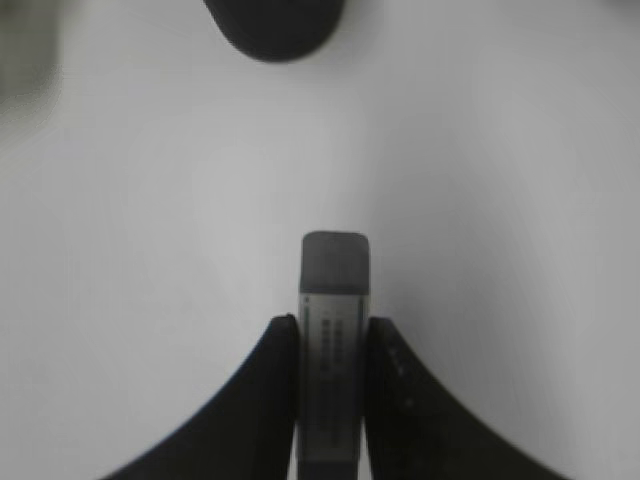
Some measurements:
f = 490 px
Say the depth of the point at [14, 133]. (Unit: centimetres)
28.8cm
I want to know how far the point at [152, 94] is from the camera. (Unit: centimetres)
28.6cm
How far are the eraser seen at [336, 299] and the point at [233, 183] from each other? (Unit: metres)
0.187m
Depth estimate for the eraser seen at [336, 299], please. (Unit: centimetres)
10.7cm
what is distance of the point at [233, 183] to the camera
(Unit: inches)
11.1in
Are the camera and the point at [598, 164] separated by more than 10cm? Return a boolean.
True
